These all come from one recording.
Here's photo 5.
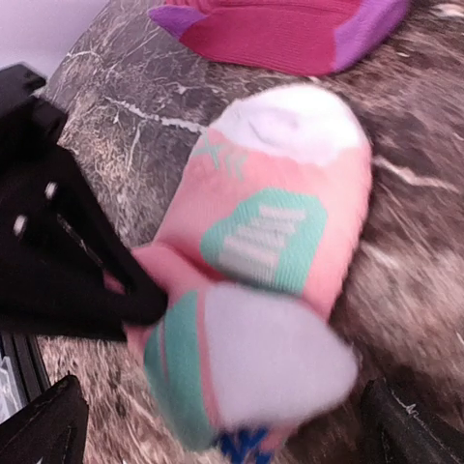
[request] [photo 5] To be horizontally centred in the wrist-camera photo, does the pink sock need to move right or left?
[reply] left
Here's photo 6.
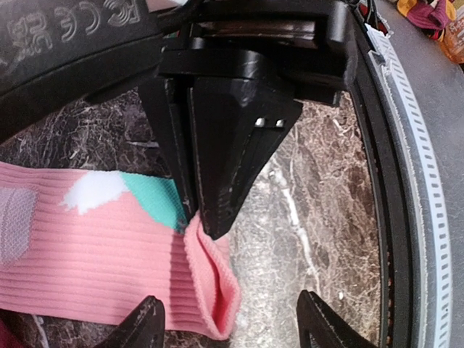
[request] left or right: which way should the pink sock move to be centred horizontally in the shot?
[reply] right
